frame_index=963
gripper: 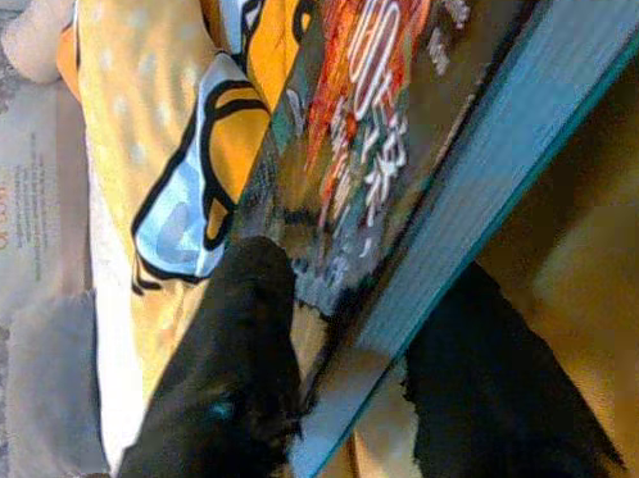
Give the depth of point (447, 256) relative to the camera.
70 mm
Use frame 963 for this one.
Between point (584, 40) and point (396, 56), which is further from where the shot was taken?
point (396, 56)
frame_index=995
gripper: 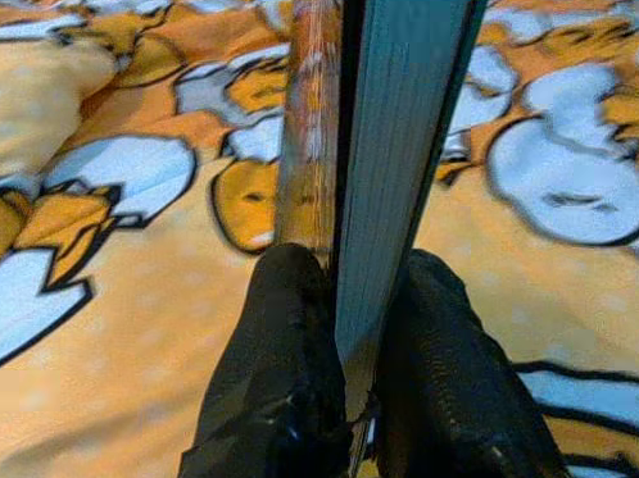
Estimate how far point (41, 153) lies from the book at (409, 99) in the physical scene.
352 mm
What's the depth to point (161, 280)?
287 mm
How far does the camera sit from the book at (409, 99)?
58 mm
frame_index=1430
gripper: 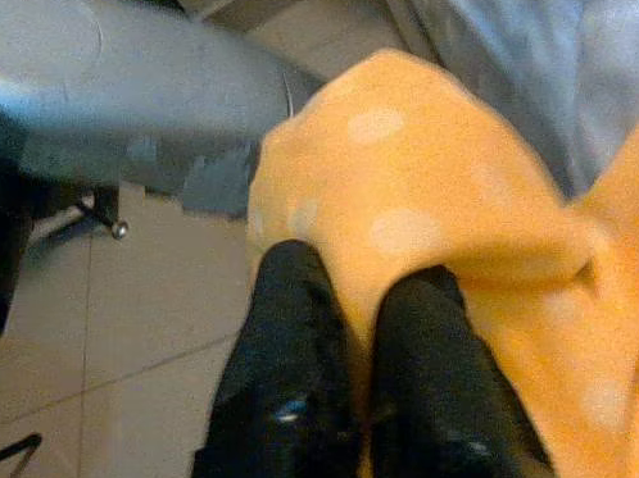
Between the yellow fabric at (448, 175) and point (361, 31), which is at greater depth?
point (361, 31)
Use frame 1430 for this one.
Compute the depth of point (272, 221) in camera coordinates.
111 mm
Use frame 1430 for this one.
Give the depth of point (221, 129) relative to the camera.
235 mm
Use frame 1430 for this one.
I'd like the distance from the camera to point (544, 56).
245 mm
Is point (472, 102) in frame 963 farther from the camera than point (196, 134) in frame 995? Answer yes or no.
no
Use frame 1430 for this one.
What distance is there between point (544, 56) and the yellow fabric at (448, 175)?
192 mm
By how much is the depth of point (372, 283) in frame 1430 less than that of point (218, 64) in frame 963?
169 mm
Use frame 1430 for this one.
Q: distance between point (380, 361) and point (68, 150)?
191 mm
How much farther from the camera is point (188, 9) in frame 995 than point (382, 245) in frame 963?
633 mm
